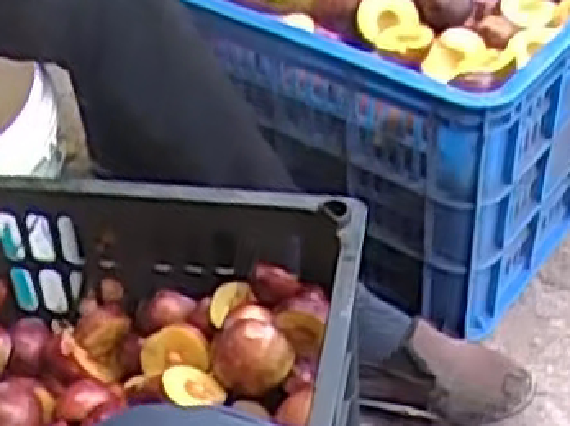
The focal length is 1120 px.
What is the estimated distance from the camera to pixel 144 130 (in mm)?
1090

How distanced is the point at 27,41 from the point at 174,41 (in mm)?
138

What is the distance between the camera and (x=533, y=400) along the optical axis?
3.323 feet

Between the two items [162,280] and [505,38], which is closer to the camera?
[162,280]

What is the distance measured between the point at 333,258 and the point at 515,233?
285mm

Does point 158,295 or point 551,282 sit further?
point 551,282

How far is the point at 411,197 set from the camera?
1.02 m

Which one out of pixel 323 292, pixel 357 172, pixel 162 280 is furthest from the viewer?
pixel 357 172

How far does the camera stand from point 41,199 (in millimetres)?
889

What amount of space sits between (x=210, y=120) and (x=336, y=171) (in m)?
0.13

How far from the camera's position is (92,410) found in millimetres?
873

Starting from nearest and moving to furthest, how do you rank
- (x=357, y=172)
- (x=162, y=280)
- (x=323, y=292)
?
1. (x=323, y=292)
2. (x=162, y=280)
3. (x=357, y=172)

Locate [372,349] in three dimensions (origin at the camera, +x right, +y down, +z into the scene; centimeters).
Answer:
(7.9, 12.4, 100.9)

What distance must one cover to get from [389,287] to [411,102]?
0.22 m

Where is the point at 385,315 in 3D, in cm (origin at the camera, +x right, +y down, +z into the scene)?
(9.4, 9.5, 103.3)

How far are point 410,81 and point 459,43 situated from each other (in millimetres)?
111

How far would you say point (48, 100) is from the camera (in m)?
1.00

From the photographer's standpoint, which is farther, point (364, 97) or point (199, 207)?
point (364, 97)

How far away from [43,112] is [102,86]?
96mm

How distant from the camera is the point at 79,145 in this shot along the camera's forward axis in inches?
54.00

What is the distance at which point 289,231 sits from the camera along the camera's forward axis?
84.6 centimetres

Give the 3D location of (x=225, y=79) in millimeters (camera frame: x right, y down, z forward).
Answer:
(-56, -126, 1058)

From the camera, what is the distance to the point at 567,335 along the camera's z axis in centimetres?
108.7
